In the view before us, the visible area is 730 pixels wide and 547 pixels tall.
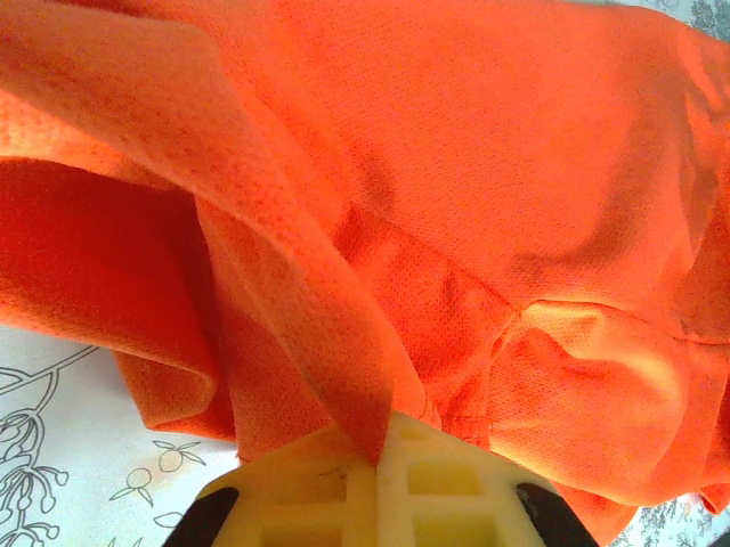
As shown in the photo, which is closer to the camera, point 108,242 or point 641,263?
point 108,242

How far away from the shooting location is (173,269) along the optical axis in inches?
4.39

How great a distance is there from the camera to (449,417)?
0.13 metres

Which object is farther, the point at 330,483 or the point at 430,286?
the point at 430,286

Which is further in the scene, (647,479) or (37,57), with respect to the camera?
(647,479)

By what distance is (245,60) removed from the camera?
11.8 cm

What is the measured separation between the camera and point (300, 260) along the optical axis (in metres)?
0.08

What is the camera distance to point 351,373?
0.08 metres

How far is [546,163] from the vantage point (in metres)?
0.17

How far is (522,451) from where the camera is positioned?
148 mm

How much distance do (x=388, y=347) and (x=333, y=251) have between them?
2.2cm

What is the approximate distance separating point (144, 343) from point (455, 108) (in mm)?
121

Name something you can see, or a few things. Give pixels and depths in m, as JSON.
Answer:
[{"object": "cloth", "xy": [361, 393], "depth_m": 0.081}]

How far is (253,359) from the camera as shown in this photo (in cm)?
11.1

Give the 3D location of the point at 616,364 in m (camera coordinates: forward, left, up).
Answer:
(0.164, -0.092, -0.033)

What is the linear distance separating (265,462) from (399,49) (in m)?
0.13

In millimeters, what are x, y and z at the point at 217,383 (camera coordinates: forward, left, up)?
(115, 39, -28)
